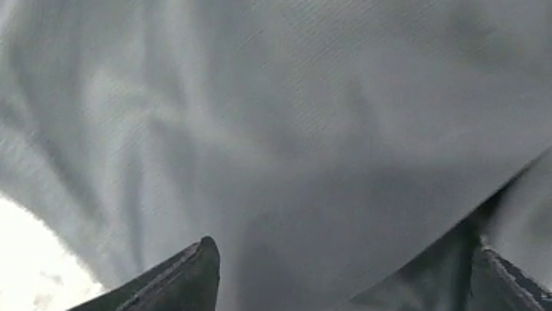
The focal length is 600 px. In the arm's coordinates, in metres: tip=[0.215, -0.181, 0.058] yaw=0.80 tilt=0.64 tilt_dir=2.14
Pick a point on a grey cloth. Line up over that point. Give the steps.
Grey cloth: at (346, 48)
Where the gripper would land: (334, 230)
Gap right in the image ≈ 0.004 m
Gap up in the image ≈ 0.050 m
Image right, in the arm's axes = (cos(yaw), sin(yaw)) = (cos(0.80), sin(0.80)) = (0.697, 0.717)
Image up, in the arm's axes = (-sin(yaw), cos(yaw)) = (-0.717, 0.697)
Move = gap right × image right + gap up × image up = 0.004 × (0.697, 0.717) + 0.050 × (-0.717, 0.697) = (-0.033, 0.038) m
Goal = tip + move = (0.215, -0.181) + (-0.033, 0.038) = (0.182, -0.143) m
Length of the move = √((-0.033)² + 0.038²) = 0.050 m
Lined up before moving (within 0.02 m)? 0.050 ≥ 0.02, so no
